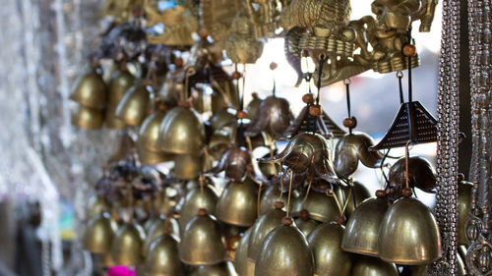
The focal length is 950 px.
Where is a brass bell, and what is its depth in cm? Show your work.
Pixel: (409, 234)
Opposite edges: (408, 189), (414, 264)
Size in the image = sqrt((414 - 408)^2 + (264 - 189)^2) = 75 px
Actual size ≈ 4.9 cm
Depth = focal length * actual size / size in the image = 950 * 4.9 / 75 = 62.1 cm
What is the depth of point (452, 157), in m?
0.627
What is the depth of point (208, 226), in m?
0.791
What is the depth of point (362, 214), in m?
0.648
